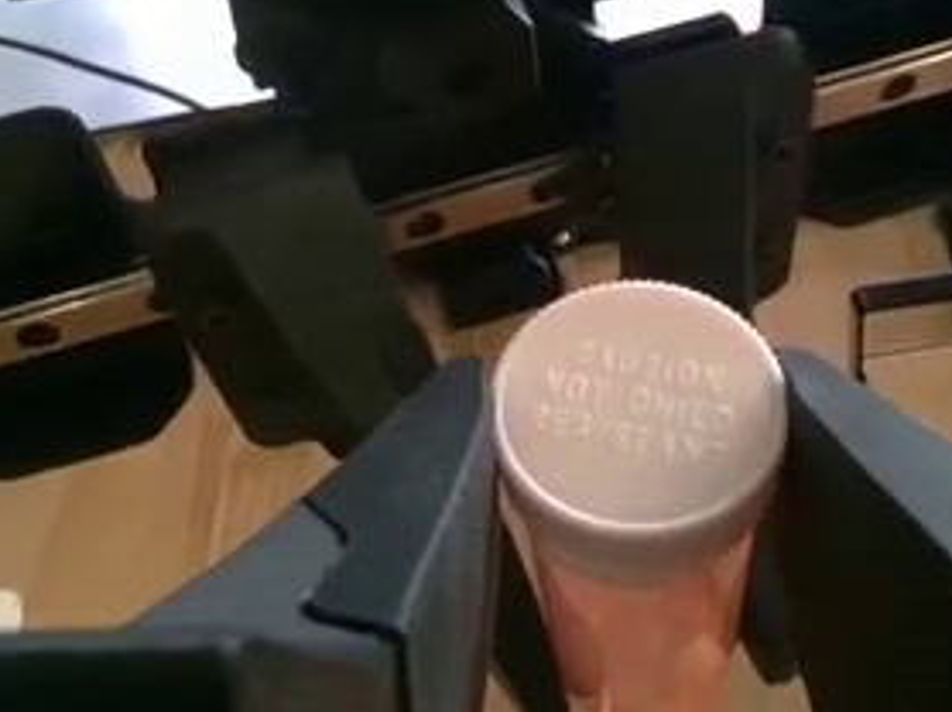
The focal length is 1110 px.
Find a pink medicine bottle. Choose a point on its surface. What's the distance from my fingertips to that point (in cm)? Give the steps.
Where the fingertips would meet: pixel (639, 398), depth ≈ 10.9 cm
Pink medicine bottle: pixel (635, 374), depth ≈ 9.7 cm
Forward = object depth - fingertip depth = 9.7 - 10.9 = -1.2 cm
Right of the fingertips ≈ -0.2 cm
Down from the fingertips ≈ -0.4 cm
Distance = √(forward² + right² + down²) = √((-1.2)² + (-0.2)² + (-0.4)²) = 1.3 cm
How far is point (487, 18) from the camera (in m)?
0.163
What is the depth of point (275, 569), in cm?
6.4
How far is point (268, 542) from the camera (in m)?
0.067
